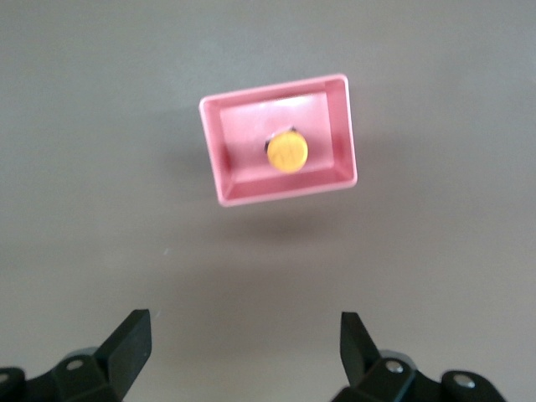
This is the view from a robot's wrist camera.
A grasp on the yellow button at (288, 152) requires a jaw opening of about 4 cm.
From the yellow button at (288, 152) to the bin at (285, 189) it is 5 cm.
